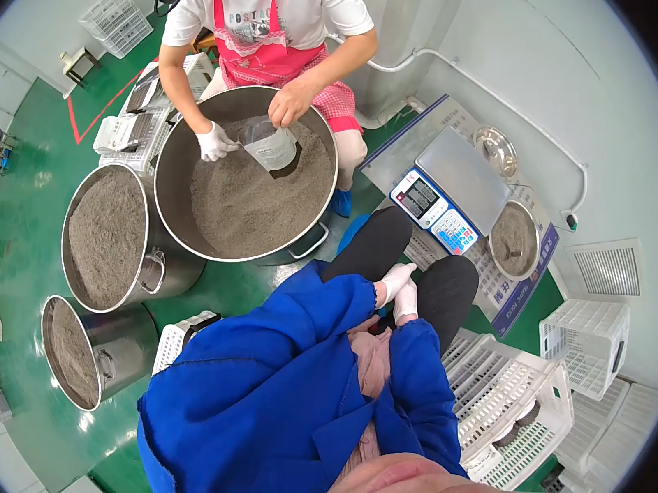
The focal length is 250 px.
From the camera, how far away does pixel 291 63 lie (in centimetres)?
59.2

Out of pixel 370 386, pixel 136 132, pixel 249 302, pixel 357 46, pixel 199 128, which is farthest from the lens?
pixel 249 302

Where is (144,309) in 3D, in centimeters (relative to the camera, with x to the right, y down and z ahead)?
(-91.6, 31.5, 98.9)

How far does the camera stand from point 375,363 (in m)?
0.438

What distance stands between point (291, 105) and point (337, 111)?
22.8 centimetres

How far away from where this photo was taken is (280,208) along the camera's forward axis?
777 millimetres

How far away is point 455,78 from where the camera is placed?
32.55 inches

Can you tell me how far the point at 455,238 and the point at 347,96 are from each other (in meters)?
0.535

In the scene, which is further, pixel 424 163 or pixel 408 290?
pixel 424 163

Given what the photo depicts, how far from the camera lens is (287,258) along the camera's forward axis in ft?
3.494

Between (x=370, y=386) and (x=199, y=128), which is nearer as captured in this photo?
(x=370, y=386)

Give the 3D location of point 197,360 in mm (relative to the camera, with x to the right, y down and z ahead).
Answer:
(-120, 106, 193)

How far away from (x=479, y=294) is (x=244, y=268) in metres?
0.957

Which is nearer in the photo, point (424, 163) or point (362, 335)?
point (362, 335)

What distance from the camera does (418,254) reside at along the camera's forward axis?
981mm

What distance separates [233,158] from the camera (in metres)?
0.786

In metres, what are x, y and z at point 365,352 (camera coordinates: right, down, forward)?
(0.071, 0.200, 0.445)

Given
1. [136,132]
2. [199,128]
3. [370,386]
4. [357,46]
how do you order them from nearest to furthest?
[370,386] < [357,46] < [199,128] < [136,132]

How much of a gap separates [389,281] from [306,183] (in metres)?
0.402

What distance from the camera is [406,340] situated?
0.465 m

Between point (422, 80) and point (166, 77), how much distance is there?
3.557 feet

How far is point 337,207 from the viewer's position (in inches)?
41.71

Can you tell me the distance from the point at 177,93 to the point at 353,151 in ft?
1.658
